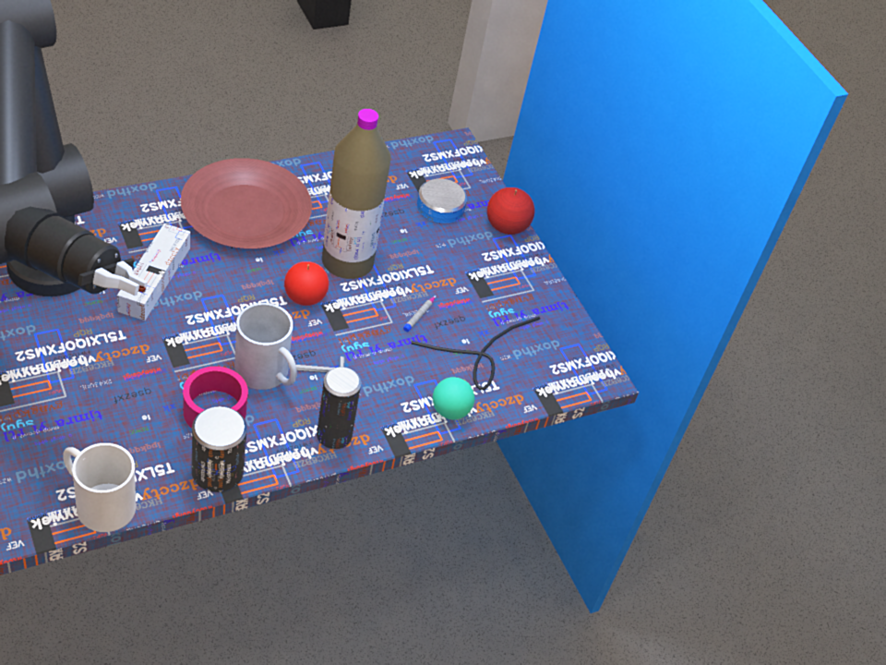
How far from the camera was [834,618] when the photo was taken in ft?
9.13

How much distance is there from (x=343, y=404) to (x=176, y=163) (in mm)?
1731

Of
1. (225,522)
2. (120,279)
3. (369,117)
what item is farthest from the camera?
(225,522)

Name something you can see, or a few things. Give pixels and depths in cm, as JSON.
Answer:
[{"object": "pen", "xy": [418, 314], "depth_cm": 211.9}, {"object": "ball", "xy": [453, 398], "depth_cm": 195.6}]

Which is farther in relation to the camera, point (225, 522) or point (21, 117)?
point (225, 522)

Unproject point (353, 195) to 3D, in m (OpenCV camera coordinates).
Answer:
(-0.138, -0.212, 2.023)

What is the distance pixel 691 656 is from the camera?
2.67 metres

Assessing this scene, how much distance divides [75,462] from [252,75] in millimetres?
2139

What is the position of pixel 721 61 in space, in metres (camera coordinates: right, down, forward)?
(0.405, -0.394, 1.904)

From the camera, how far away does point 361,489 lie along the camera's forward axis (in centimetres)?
281.5

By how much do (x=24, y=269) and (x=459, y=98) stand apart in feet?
5.82

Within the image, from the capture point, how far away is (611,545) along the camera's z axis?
8.362 feet

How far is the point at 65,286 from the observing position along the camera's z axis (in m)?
2.03

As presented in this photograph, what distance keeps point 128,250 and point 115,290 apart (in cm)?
9.0

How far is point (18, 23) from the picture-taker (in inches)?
71.12

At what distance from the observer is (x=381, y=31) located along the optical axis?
390.4 cm

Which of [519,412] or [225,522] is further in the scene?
[225,522]

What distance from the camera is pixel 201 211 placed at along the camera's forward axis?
7.224 ft
